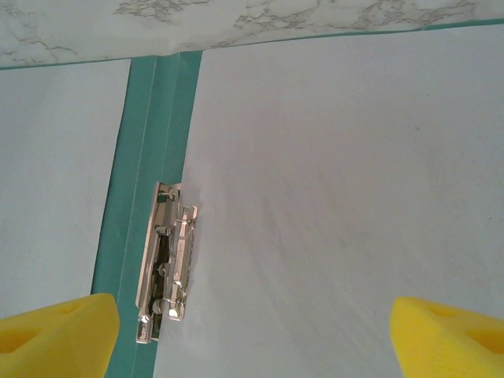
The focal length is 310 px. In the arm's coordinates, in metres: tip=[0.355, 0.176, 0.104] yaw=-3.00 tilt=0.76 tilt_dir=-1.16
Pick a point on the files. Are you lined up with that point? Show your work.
Files: at (339, 198)
Going straight down, the gripper lands at: (293, 298)
Error right in the image ≈ 0.029 m
Error up in the image ≈ 0.056 m
Image right, in the arm's axes = (cos(yaw), sin(yaw)) = (cos(-3.00), sin(-3.00)) = (-0.990, -0.141)
Image up, in the arm's axes = (-sin(yaw), cos(yaw)) = (0.141, -0.990)
Move = error right · image right + error up · image up = 0.029 · (-0.990, -0.141) + 0.056 · (0.141, -0.990) = (-0.021, -0.060) m
Goal = tip + move = (0.355, 0.176) + (-0.021, -0.060) = (0.334, 0.116) m
Distance to move = √((-0.021)² + (-0.060)²) = 0.064 m
Lined up (within 0.02 m)? 0.064 ≥ 0.02, so no
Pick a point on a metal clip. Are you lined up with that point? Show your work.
Metal clip: at (167, 264)
Going straight down, the gripper lands at: (293, 298)
Error right in the image ≈ -0.079 m
Error up in the image ≈ 0.019 m
Image right, in the arm's axes = (cos(yaw), sin(yaw)) = (cos(-3.00), sin(-3.00)) = (-0.990, -0.141)
Image up, in the arm's axes = (-sin(yaw), cos(yaw)) = (0.141, -0.990)
Move = error right · image right + error up · image up = -0.079 · (-0.990, -0.141) + 0.019 · (0.141, -0.990) = (0.081, -0.008) m
Goal = tip + move = (0.355, 0.176) + (0.081, -0.008) = (0.436, 0.168) m
Distance to move = √(0.081² + (-0.008)²) = 0.081 m
Lined up (within 0.02 m)? 0.081 ≥ 0.02, so no
